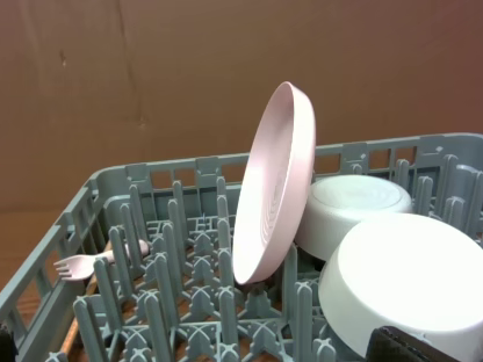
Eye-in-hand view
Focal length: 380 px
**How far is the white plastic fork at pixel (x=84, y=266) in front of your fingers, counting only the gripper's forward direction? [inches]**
about 9.5 inches

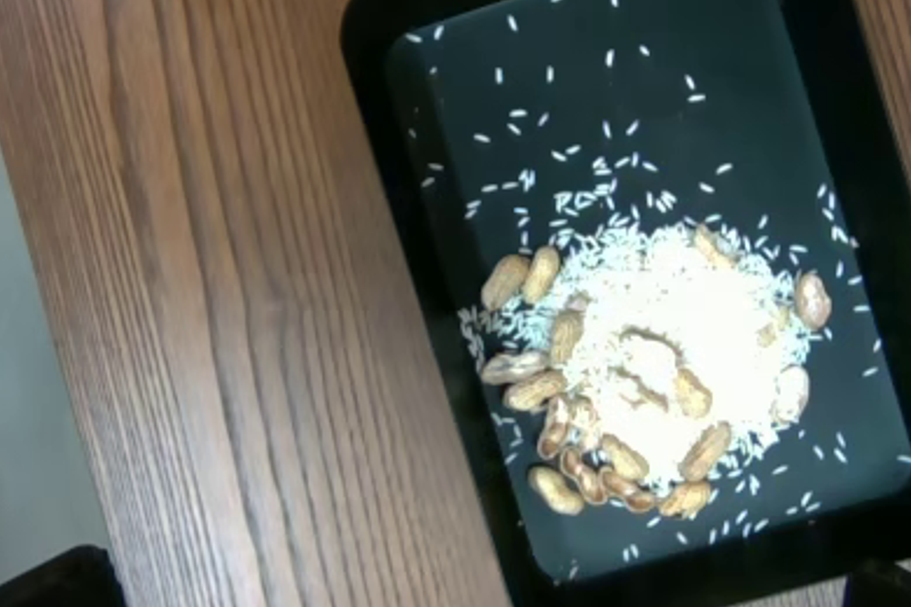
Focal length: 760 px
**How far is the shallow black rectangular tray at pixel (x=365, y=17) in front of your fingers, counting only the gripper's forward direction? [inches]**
about 10.2 inches

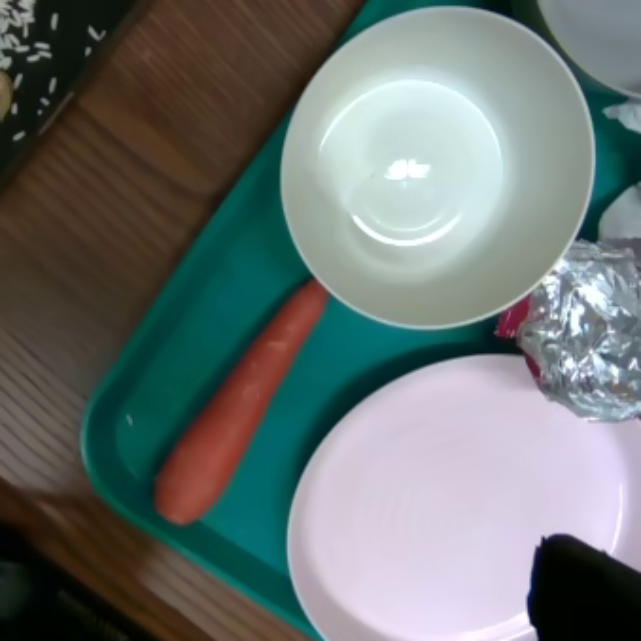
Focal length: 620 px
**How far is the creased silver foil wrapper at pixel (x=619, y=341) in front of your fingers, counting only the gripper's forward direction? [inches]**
about 6.1 inches

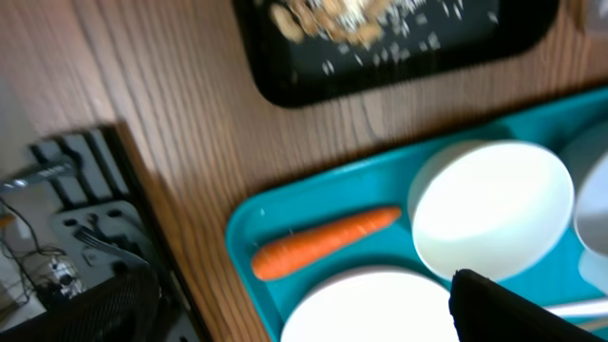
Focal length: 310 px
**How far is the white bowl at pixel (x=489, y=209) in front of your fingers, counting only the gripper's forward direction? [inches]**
about 6.3 inches

